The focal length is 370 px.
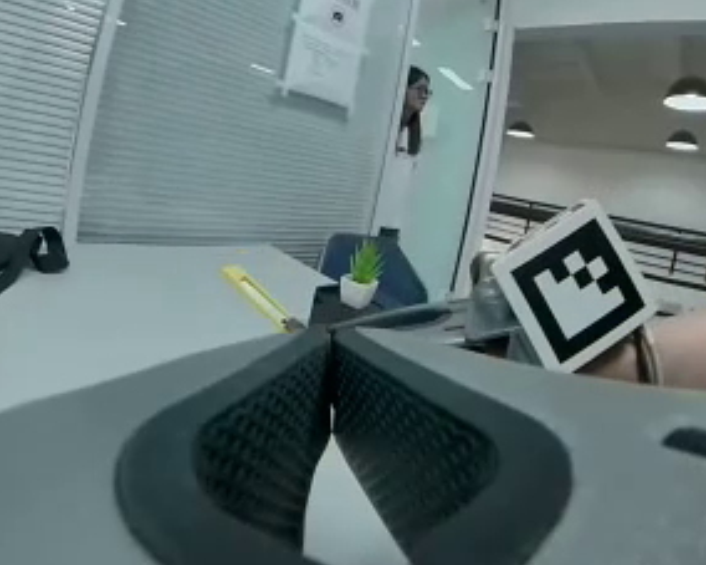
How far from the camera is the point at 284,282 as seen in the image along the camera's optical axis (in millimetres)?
893

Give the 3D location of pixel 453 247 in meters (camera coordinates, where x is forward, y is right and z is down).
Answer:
(2.168, 0.580, -0.184)

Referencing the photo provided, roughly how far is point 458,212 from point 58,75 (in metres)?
1.95

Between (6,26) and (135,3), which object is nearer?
(6,26)

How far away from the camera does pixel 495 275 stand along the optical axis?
0.18 metres

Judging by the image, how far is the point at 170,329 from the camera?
580 mm

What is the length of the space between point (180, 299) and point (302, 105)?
0.73m

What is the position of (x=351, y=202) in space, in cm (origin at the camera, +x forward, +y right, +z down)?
(138.4, -0.3, -29.2)

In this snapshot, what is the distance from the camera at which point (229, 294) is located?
75.4 centimetres

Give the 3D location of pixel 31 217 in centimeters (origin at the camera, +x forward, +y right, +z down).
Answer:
(67.8, -72.3, -9.3)

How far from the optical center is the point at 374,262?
648mm

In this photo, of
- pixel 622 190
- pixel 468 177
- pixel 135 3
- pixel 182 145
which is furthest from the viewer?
pixel 622 190

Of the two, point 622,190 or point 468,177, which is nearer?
point 468,177

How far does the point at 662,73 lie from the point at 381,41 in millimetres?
4605

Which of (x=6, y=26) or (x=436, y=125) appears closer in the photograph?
(x=6, y=26)

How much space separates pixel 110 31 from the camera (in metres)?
0.61

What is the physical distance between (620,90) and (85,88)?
5.65 m

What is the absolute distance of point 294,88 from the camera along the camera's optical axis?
1.02m

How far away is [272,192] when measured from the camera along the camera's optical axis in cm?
112.3

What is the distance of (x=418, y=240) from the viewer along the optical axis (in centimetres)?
188.4

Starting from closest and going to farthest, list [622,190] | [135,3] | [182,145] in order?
[135,3] < [182,145] < [622,190]

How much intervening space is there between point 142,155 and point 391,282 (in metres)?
0.84

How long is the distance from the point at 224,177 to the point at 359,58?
64.8 centimetres
